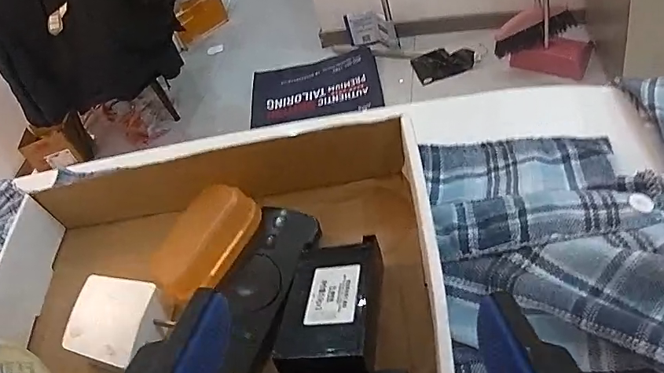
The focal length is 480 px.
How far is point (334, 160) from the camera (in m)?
0.241
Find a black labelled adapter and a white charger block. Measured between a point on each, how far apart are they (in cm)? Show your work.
Black labelled adapter: pixel (339, 309), depth ≈ 17.8 cm
White charger block: pixel (111, 328), depth ≈ 20.4 cm
Difference in the image plane ≈ 11.3 cm
Depth difference = 20.4 - 17.8 = 2.6 cm
Distance = sqrt(difference in the image plane^2 + depth difference^2) = sqrt(11.3^2 + 2.6^2) = 11.6 cm
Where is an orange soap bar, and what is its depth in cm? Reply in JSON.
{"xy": [206, 242], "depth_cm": 21.9}
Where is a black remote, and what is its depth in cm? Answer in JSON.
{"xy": [276, 269], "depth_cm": 21.7}
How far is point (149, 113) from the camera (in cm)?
166.0
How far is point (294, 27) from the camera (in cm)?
194.5
